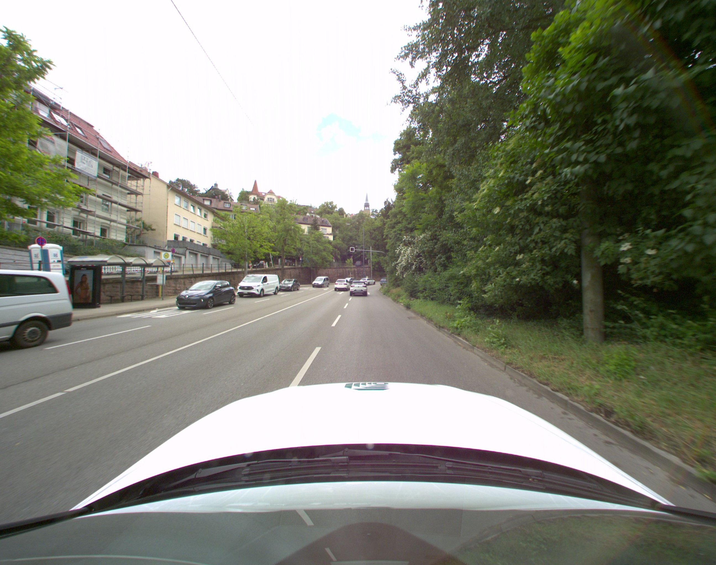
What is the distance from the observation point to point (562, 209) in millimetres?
4727

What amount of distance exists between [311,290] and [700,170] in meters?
34.4

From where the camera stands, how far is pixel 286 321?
10.5m

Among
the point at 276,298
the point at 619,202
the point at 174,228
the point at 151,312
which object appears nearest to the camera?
the point at 619,202

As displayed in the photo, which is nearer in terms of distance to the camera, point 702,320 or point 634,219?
point 702,320

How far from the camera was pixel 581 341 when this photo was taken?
15.2 feet

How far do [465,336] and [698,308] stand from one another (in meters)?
3.77

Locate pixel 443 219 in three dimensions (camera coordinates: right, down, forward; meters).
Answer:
(3.52, -2.66, 11.73)

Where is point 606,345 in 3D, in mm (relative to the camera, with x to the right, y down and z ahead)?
(3783, 989, 4158)

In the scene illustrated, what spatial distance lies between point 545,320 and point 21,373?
34.3 feet

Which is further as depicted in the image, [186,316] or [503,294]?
[186,316]

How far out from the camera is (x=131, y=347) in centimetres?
650

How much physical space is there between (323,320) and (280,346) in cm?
454

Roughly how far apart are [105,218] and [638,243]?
3872cm

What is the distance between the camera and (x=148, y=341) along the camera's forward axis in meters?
7.20

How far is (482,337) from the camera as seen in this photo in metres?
5.85

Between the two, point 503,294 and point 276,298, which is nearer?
point 503,294

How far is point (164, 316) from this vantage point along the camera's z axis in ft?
38.7

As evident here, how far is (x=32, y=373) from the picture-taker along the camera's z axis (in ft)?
15.3

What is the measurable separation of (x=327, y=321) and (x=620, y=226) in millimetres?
8768

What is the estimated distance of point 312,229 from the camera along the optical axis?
261 feet

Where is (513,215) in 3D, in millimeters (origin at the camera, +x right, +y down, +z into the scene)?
(3010, -1300, 5347)

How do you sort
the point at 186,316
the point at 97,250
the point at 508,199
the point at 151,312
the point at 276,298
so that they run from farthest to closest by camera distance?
the point at 97,250 > the point at 276,298 > the point at 151,312 > the point at 186,316 > the point at 508,199
